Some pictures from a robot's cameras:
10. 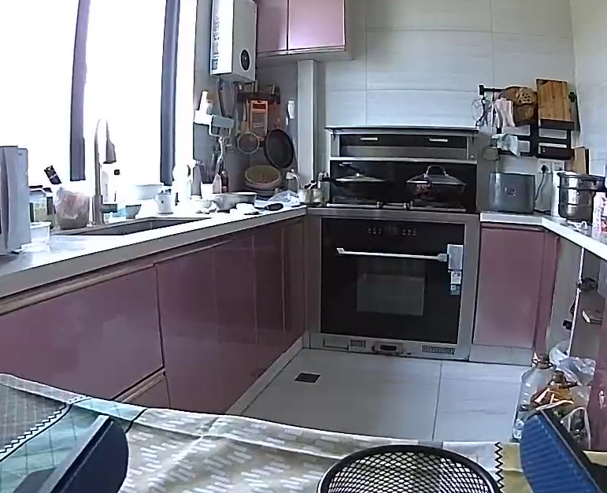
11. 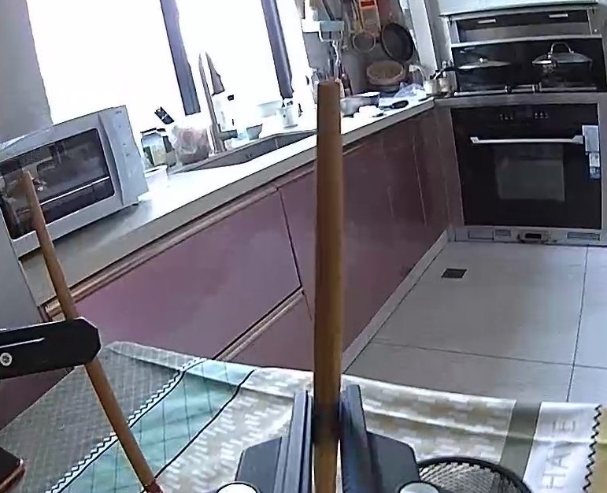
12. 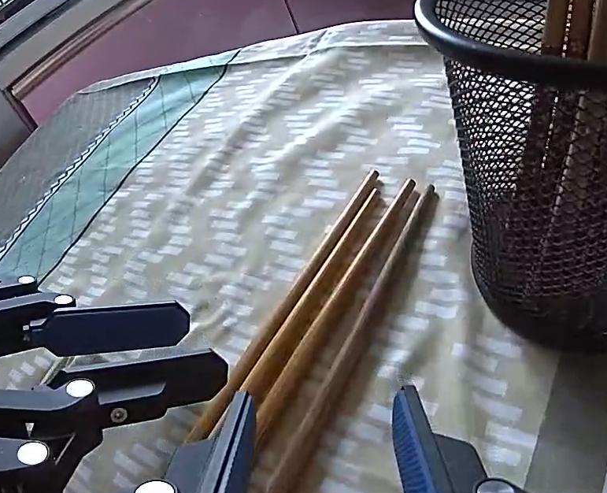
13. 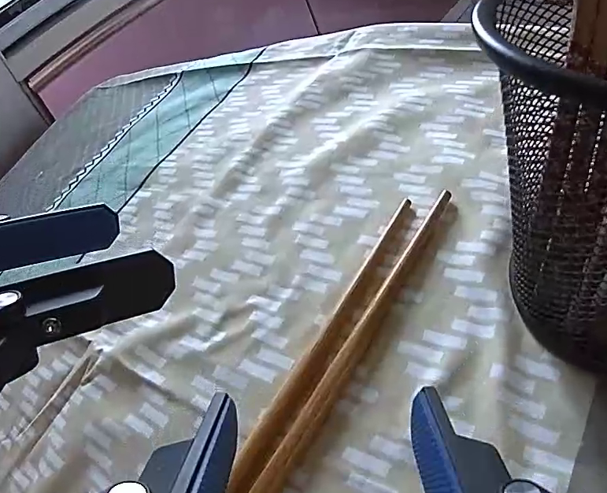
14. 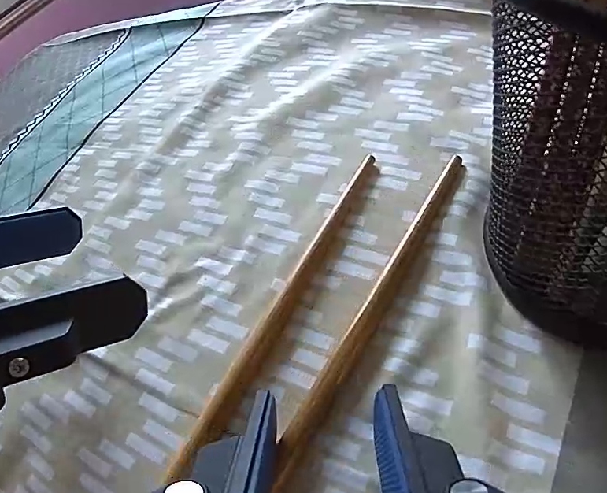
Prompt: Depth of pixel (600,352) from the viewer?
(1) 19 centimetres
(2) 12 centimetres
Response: 2

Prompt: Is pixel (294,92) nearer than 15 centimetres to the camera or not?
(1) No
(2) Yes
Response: 1

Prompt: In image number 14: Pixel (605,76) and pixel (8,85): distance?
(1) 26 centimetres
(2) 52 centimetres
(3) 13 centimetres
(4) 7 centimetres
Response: 2

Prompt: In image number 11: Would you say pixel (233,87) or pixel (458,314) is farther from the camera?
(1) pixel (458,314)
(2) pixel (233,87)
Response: 2

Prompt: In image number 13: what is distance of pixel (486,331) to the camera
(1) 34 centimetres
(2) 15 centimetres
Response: 2

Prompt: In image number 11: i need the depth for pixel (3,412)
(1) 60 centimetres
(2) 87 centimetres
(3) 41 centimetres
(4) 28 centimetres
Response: 1

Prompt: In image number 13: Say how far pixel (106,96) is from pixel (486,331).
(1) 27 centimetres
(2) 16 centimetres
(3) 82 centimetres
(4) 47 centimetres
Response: 4

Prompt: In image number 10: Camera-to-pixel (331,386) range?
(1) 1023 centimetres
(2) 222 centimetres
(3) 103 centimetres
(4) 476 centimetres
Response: 2

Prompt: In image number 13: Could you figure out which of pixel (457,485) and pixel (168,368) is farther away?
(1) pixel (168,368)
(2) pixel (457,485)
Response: 1

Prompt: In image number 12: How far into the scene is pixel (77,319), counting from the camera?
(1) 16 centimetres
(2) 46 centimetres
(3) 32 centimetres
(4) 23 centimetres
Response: 1

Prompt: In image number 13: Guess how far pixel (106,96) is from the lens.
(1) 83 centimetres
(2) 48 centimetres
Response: 2

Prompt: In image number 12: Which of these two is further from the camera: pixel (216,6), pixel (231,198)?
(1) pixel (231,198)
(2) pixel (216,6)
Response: 2

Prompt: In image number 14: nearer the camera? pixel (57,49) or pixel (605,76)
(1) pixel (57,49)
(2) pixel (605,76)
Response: 2

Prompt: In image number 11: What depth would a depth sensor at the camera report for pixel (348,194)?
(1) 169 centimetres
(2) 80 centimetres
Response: 1

